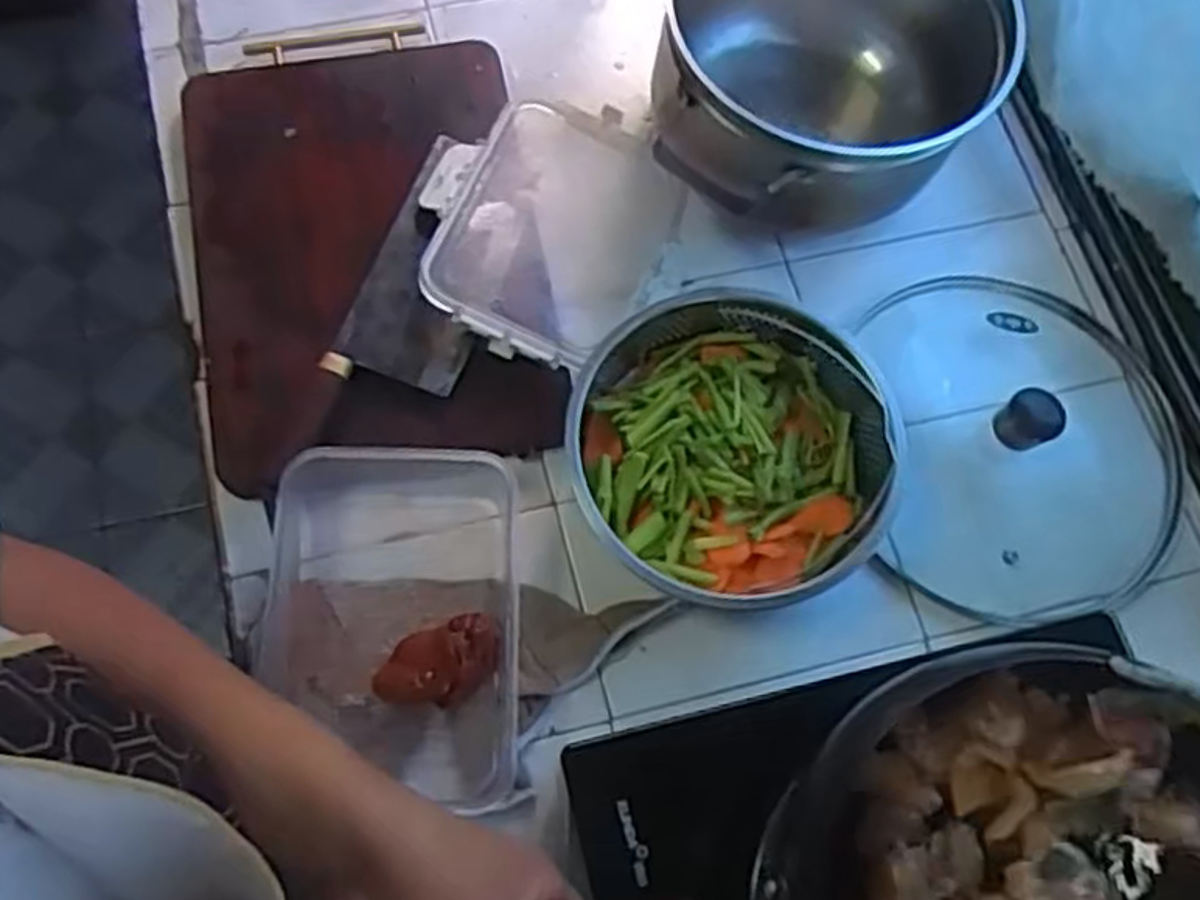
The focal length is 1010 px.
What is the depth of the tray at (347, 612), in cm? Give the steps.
Edge pixels: (456, 451), (456, 813)
Real size ≈ 23.2 cm
Size in pixels = 813 − 451 = 362 px
Distance from the camera = focal length × real size / size in pixels = 1010 × 23.2 / 362 = 64.7 cm
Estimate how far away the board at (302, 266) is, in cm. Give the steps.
Edge pixels: (339, 57), (394, 446)
Real size ≈ 28.8 cm
Size in pixels = √((394 − 339)² + (446 − 57)²) = 393 px
Distance from the camera = focal length × real size / size in pixels = 1010 × 28.8 / 393 = 74.0 cm
